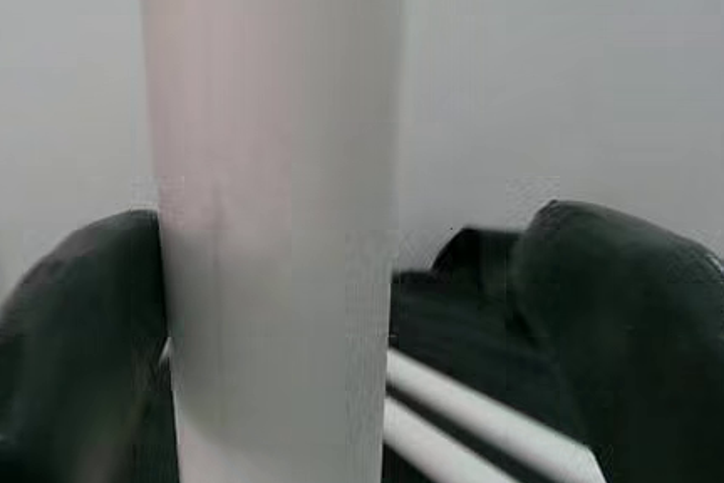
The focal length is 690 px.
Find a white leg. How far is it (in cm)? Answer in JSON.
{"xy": [267, 203], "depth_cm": 8.1}
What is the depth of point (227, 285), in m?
0.085
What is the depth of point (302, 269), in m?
0.085
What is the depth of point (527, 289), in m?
0.099
